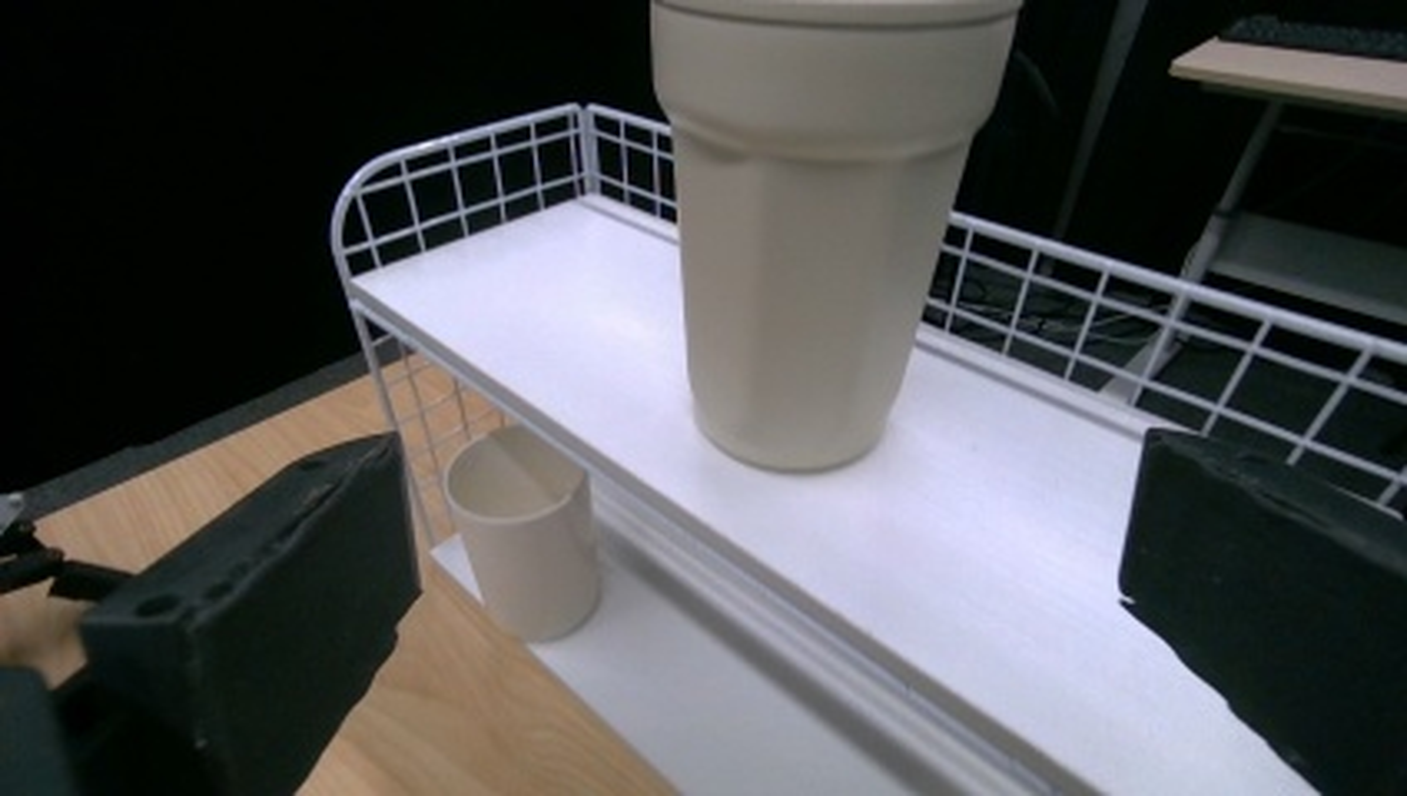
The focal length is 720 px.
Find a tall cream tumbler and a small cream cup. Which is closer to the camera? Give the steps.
Tall cream tumbler: pixel (821, 233), depth ≈ 18.3 cm
Small cream cup: pixel (522, 529), depth ≈ 33.5 cm
Compare the depths: 18.3 < 33.5
Closer to the camera: tall cream tumbler
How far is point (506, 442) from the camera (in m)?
0.386
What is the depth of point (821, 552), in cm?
21.3
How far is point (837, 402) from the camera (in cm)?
22.0
